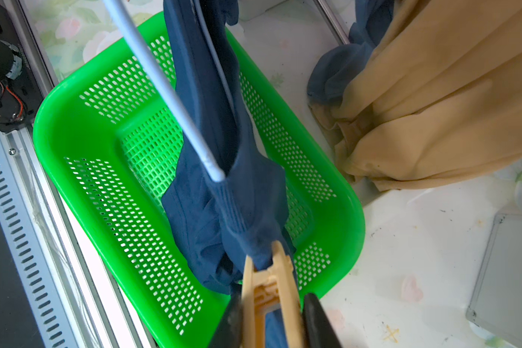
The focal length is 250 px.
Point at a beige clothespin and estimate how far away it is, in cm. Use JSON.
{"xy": [270, 292], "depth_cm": 9.3}
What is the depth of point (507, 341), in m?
0.308
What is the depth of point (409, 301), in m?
0.377
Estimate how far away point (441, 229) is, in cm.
39.1
